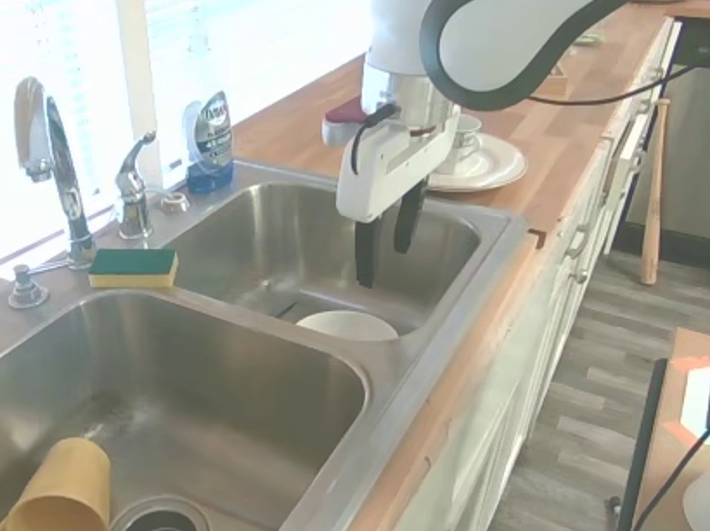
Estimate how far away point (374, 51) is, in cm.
62.0
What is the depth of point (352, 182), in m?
0.621
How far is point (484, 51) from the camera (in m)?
0.482
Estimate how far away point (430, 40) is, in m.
0.513
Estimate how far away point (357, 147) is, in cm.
59.9
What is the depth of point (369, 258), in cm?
70.5
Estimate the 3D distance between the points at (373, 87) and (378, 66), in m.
0.020
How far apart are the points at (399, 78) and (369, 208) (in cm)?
11.7
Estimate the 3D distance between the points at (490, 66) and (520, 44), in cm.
2.3
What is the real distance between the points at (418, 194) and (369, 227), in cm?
10.0
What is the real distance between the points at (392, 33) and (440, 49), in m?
0.108
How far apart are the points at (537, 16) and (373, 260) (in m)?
0.293
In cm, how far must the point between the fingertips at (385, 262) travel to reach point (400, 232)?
4.4
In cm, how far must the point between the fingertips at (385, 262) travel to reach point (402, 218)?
5.4
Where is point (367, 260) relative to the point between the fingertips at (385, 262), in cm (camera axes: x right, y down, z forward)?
-2.8, 0.1, -5.2
